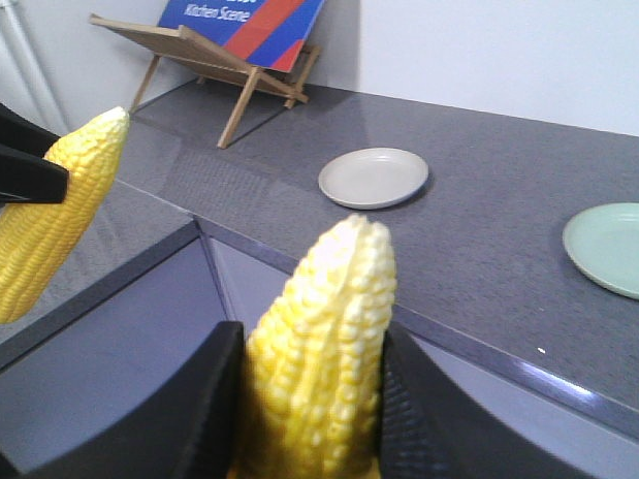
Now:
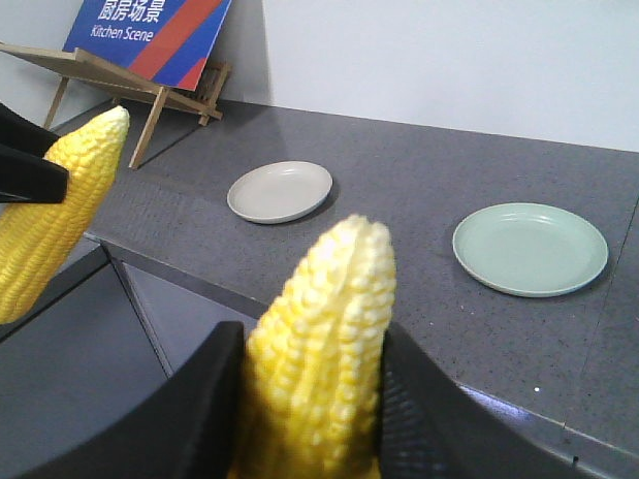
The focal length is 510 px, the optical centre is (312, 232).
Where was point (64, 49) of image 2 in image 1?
[160, 25]
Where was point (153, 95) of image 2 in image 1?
[245, 76]
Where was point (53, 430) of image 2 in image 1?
[133, 395]
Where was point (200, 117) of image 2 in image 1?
[287, 100]
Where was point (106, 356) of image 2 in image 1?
[186, 328]
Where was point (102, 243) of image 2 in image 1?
[195, 217]
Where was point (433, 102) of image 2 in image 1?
[535, 94]
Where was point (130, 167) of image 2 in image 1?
[219, 146]
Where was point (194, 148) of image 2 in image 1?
[281, 130]
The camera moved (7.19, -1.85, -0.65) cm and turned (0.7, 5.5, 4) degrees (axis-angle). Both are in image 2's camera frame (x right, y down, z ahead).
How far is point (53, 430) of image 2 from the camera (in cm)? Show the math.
Same point in image 1: (133, 395)
Lens distortion: small
Without the rotation = (133, 395) rotated by (-0.7, -5.5, -4) degrees = (88, 423)
Parallax in x = 88 - 53 = 35 px
Pixels from centre = 88 - 312 = -224 px
Depth = (focal length * move right - pixels from centre * move ahead) / parallax = (510 * 7.19 - (-224) * (-0.65)) / 35 = (3666.9 - 145.6) / 35 = 3521.3 / 35 = 100.6 cm
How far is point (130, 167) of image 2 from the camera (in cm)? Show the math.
Same point in image 1: (219, 146)
Lens distortion: small
Without the rotation = (219, 146) rotated by (-0.7, -5.5, -4) degrees = (162, 159)
Parallax in x = 162 - 130 = 32 px
Pixels from centre = 162 - 312 = -150 px
Depth = (focal length * move right - pixels from centre * move ahead) / parallax = (510 * 7.19 - (-150) * (-0.65)) / 32 = (3666.9 - 97.5) / 32 = 3569.4 / 32 = 111.5 cm
